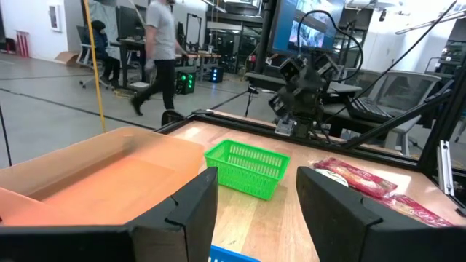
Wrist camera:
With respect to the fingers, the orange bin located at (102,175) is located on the left.
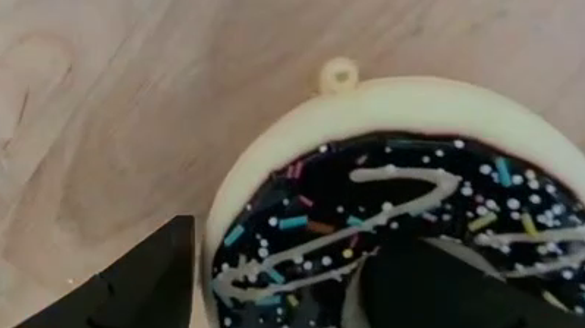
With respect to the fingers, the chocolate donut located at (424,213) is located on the right.
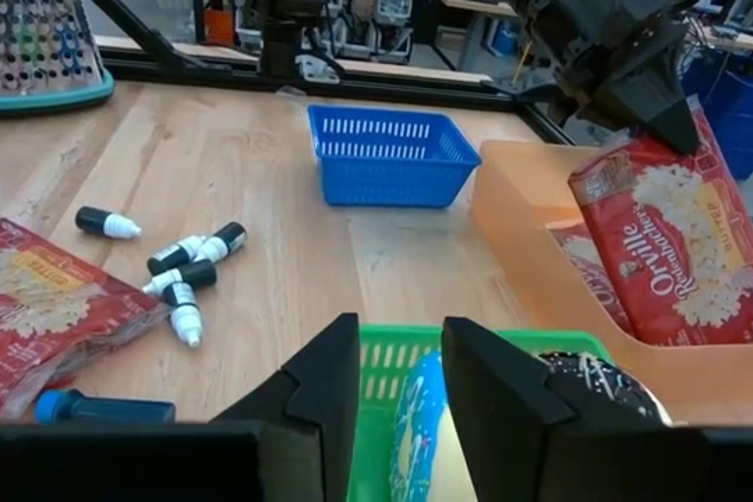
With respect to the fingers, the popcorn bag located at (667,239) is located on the right.
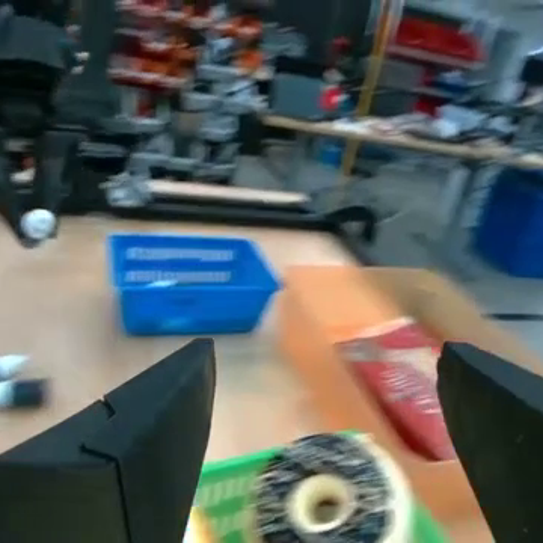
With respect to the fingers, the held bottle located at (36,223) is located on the left.
